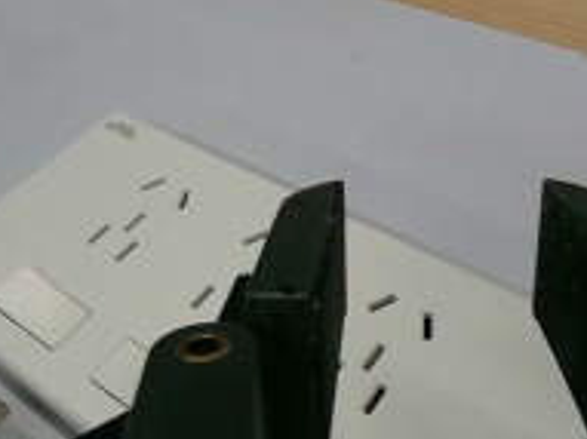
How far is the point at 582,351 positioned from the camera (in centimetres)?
8.4

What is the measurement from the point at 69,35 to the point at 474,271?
0.24 metres

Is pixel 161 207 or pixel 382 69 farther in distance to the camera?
pixel 382 69

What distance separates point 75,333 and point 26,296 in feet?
0.07

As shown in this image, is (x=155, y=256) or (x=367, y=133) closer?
(x=155, y=256)

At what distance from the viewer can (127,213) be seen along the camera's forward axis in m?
0.21

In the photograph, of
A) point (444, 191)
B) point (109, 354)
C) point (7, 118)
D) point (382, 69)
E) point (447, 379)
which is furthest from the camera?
point (7, 118)

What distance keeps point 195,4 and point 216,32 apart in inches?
1.18

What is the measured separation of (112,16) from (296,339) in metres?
0.30

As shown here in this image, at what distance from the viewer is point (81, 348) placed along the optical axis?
184mm

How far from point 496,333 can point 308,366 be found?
99 millimetres

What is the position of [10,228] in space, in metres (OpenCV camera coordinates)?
(-0.086, 0.003, 0.219)

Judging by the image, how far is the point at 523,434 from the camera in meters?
0.14

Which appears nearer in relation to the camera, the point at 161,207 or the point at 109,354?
the point at 109,354

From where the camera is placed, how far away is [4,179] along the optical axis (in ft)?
0.90

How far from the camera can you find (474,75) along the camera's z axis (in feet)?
0.86

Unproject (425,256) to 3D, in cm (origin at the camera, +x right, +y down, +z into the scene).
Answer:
(3.6, 1.0, 18.0)

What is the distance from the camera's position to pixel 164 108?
11.21 inches

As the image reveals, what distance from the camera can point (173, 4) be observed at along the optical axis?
1.112 feet

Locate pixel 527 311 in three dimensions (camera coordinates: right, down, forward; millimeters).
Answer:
(59, 23, 163)

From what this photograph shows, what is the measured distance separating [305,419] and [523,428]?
87 mm

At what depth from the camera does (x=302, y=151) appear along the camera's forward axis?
0.25m

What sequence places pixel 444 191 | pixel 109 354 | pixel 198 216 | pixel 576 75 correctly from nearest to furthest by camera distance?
1. pixel 109 354
2. pixel 198 216
3. pixel 444 191
4. pixel 576 75
